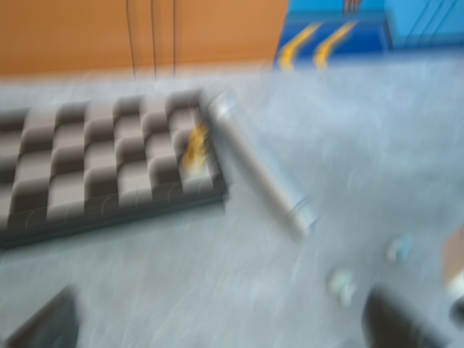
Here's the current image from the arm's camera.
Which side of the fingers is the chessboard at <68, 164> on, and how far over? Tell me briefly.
For the chessboard at <68, 164>: 17.3 centimeters left.

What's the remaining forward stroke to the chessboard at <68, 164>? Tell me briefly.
Something like 23.0 centimeters.

